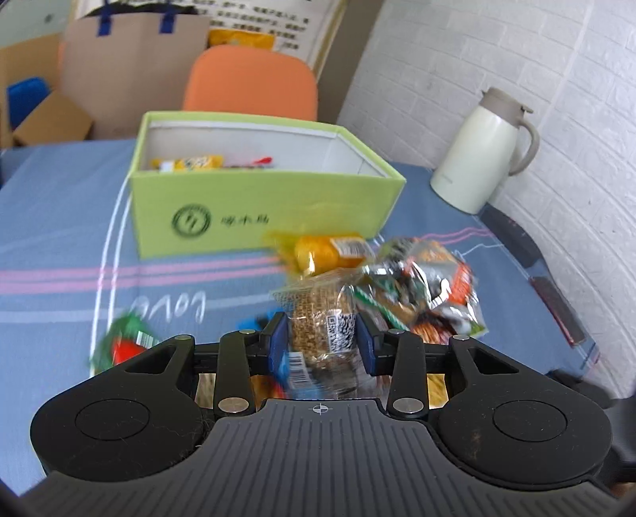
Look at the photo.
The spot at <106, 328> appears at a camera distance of 18 centimeters.
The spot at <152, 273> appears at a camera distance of 23 centimeters.
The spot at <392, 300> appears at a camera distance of 26 centimeters.
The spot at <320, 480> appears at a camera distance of 4 centimeters.
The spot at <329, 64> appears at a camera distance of 99 centimeters.
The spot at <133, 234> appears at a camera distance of 25 centimeters.
